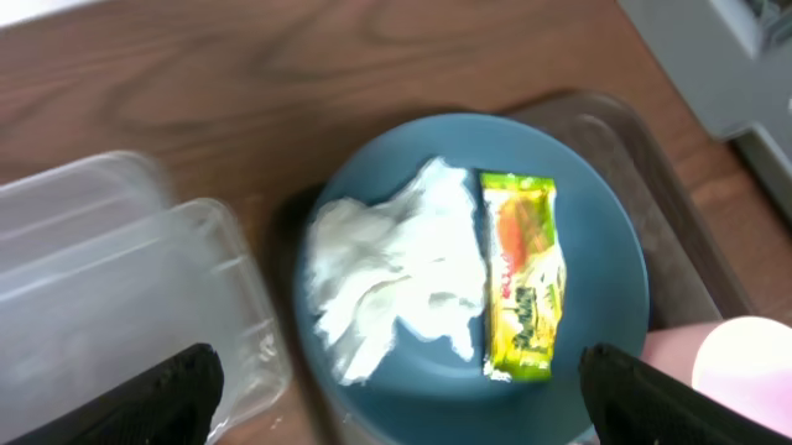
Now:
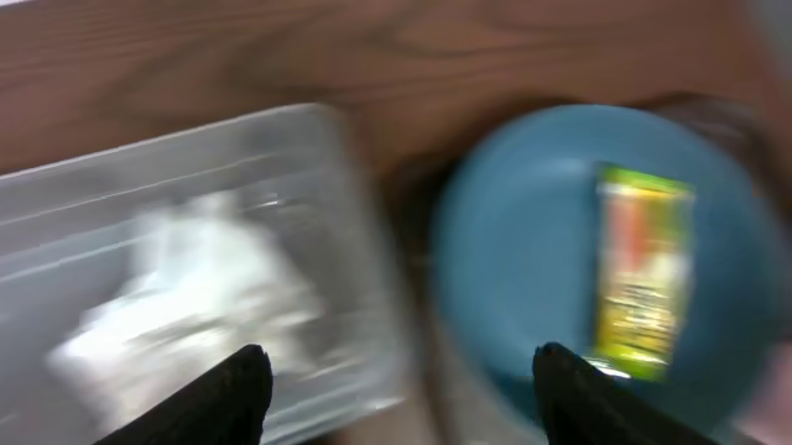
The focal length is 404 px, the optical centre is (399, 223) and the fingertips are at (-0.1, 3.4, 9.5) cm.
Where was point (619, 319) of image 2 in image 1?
[508, 324]
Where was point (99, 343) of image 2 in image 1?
out of view
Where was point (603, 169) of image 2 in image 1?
[477, 176]
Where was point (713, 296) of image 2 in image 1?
[585, 288]
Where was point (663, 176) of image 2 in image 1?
[531, 174]
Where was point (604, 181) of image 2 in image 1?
[481, 189]
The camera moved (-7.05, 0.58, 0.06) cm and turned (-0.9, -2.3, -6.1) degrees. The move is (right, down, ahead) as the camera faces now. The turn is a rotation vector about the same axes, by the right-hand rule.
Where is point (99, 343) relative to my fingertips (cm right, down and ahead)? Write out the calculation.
Same point in image 1: out of view, so can't triangulate
Depth by eye: about 22.2 cm
Right of the camera: about -16.8 cm
Down from the camera: about 6.7 cm
Offset = (right, down, depth) - fingertips = (-16.8, 6.7, 22.2) - (-0.1, 3.4, 9.5) = (-16.7, 3.3, 12.7) cm
Between the fingers? no
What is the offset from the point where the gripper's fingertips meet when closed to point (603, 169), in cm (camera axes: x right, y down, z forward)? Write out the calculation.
Same point in image 1: (477, 176)
Lens distortion: small
With the camera's turn undone = (477, 176) rotated by (0.9, 2.3, 6.1) degrees = (499, 179)
Shift in x = 499 - 603 = -104 px
Pixels from centre = 499 - 399 = 100 px
Depth = (focal length * move right - pixels from centre * move ahead) / shift = (404 * (-7.05) - 100 * 0.06) / (-104) = (-2848.2 - 6) / (-104) = -2854.2 / (-104) = 27.4 cm
Right of the camera = (x - centre x) * depth / focal length = (603 - 399) * 27.4 / 404 = 13.8 cm
Down from the camera = (y - centre y) * depth / focal length = (169 - 223) * 27.4 / 404 = -3.7 cm
Offset = (right, down, depth) - fingertips = (13.8, -3.7, 27.4) - (-0.1, 3.4, 9.5) = (13.9, -7.1, 17.9) cm
Between the fingers? no
